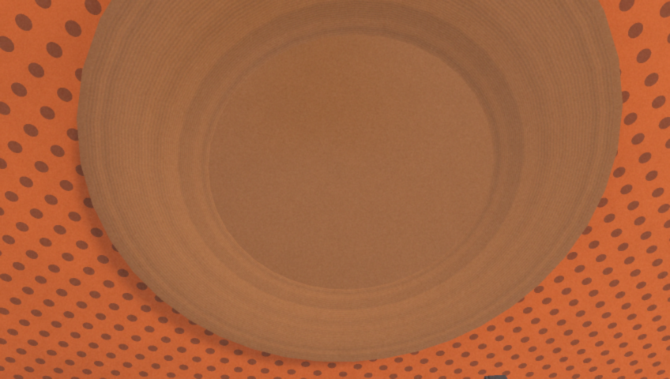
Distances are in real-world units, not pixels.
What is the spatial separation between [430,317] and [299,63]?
18.1 cm

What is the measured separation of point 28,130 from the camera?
0.599ft

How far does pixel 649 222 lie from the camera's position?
22.6 cm

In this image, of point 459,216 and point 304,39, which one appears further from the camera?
point 459,216

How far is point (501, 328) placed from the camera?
269 millimetres

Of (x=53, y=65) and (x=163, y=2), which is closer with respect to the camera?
(x=163, y=2)

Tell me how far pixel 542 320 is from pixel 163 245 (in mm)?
264

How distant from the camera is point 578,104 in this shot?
173 mm

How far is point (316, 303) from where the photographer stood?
239 mm

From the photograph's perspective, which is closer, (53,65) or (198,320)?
(53,65)

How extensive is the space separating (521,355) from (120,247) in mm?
295

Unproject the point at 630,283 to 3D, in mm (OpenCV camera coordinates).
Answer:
(204, 65, 252)

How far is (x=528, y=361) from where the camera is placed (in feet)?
0.95

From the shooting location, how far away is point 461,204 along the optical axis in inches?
8.25

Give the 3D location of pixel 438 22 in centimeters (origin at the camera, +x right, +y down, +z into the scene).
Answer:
(4.5, -7.3, 15.9)

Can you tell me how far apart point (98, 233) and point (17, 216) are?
0.04 m

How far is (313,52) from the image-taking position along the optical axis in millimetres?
166
